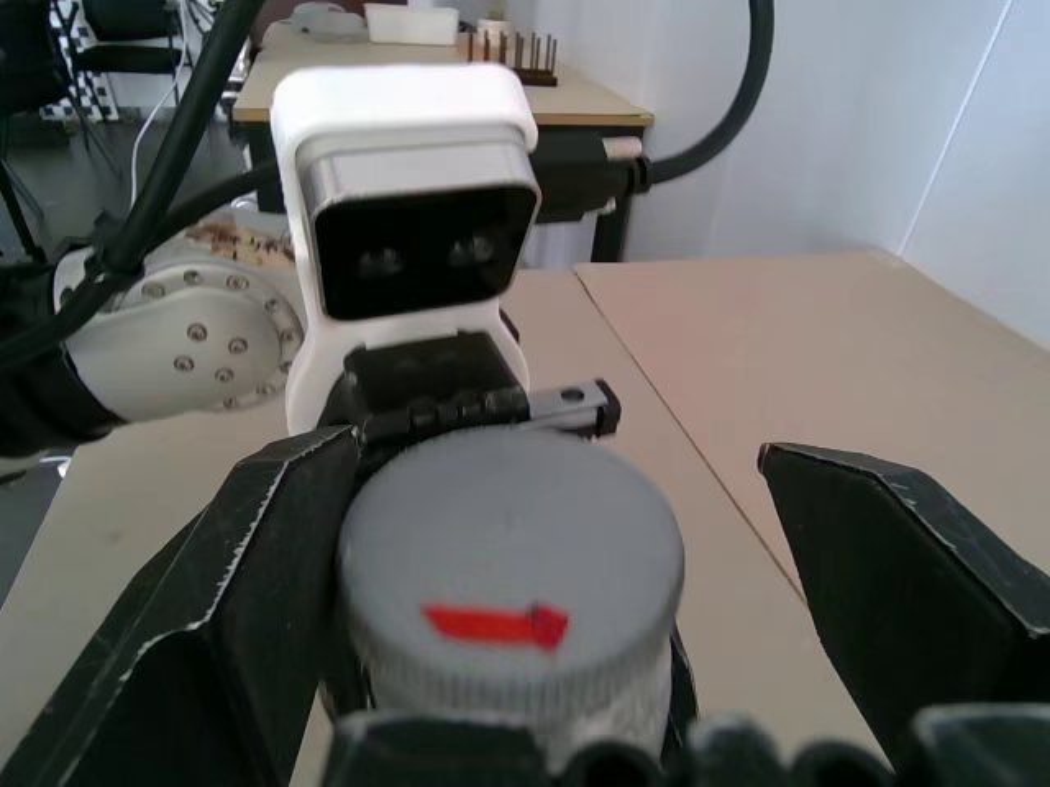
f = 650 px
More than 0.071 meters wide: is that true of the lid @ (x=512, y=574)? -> no
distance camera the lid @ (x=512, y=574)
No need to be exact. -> 0.08 meters
